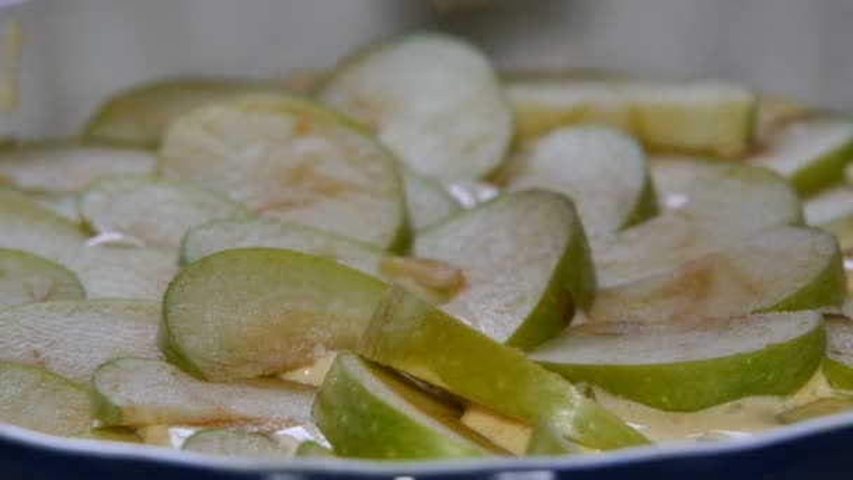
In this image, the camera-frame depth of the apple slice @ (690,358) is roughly 399 millimeters.
